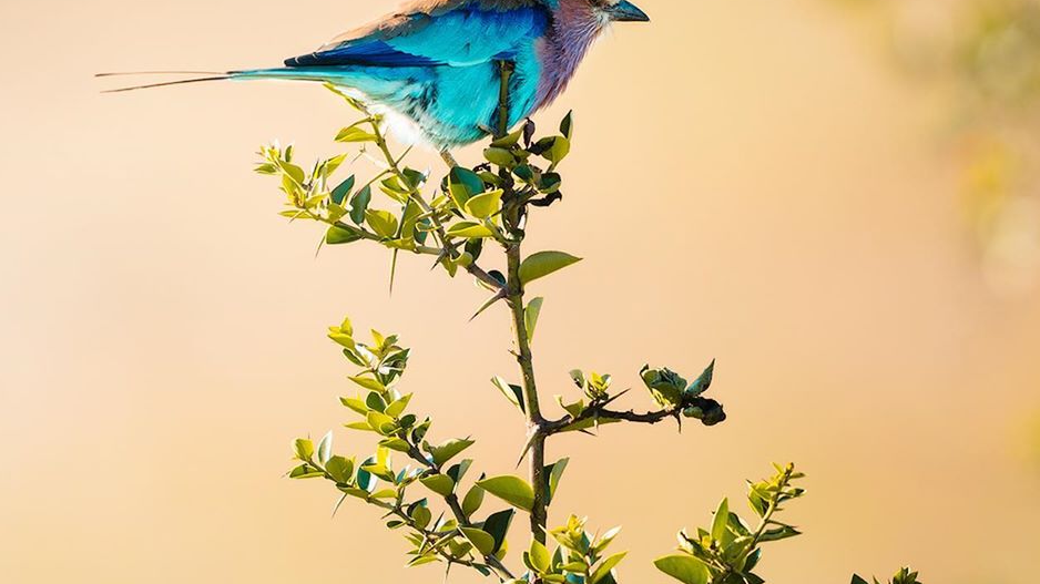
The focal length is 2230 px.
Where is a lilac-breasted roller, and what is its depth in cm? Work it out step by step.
Position in the image: (465, 48)
Edges: (119, 88), (640, 11)
Size in pixels = √((640 - 119)² + (88 - 11)²) = 527 px
Physical size ≈ 35.2 cm
Depth = focal length × physical size / size in pixels = 2230 × 35.2 / 527 = 148.9 cm
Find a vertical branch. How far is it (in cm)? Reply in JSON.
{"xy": [538, 530], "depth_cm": 121.7}
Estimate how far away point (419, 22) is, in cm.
147.4
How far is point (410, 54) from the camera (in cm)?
145.9
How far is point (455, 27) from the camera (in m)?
1.481
